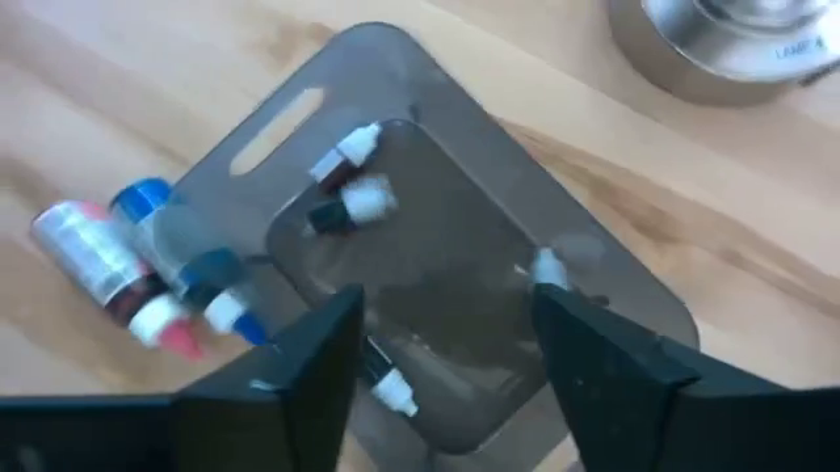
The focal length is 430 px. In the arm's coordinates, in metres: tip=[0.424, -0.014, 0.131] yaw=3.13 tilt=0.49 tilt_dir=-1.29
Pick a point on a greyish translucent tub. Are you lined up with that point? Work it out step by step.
Greyish translucent tub: pixel (453, 249)
Where the gripper would land: (473, 295)
Error right in the picture: about -0.011 m
Error up in the picture: about 0.026 m
Picture right, in the arm's axes = (cos(yaw), sin(yaw)) = (cos(3.13), sin(3.13)) = (-1.000, 0.012)
Picture up, in the arm's axes = (-sin(yaw), cos(yaw)) = (-0.012, -1.000)
Move = error right * picture right + error up * picture up = -0.011 * (-1.000, 0.012) + 0.026 * (-0.012, -1.000) = (0.011, -0.026) m
New position = tip + move = (0.424, -0.014) + (0.011, -0.026) = (0.435, -0.040) m
Distance to move = sqrt(0.011^2 + (-0.026)^2) = 0.028 m
Lined up (within 0.02 m)? 0.028 >= 0.02, so no
